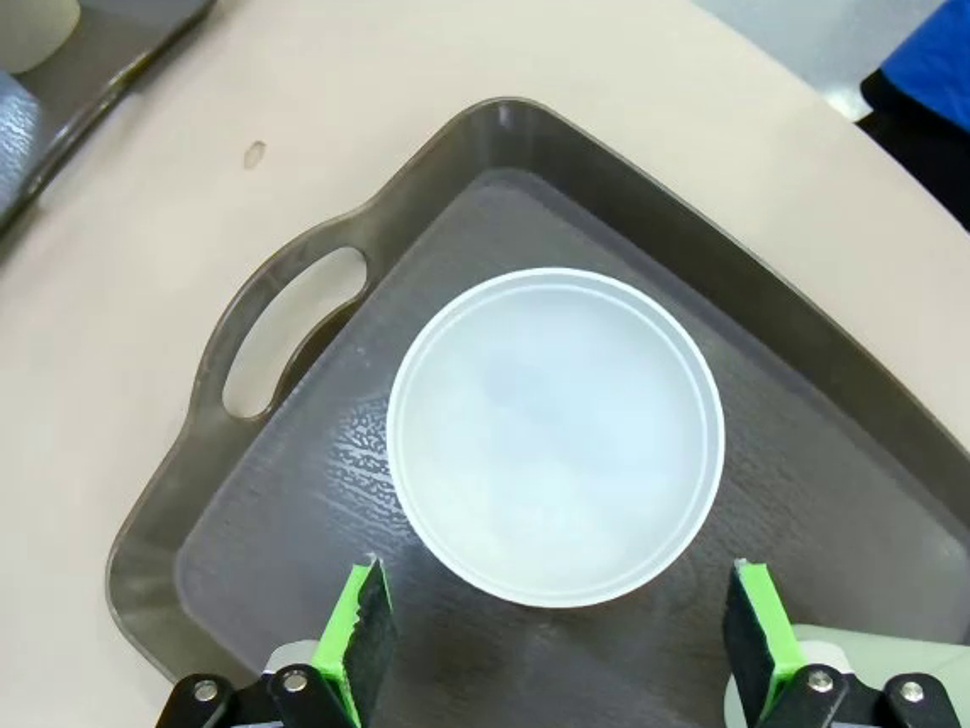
how wide the white bowl is?
Options: 22 cm | 41 cm | 11 cm
Answer: 11 cm
What's the depth to the white bowl?
Options: 25 cm | 8 cm | 12 cm | 17 cm
Answer: 25 cm
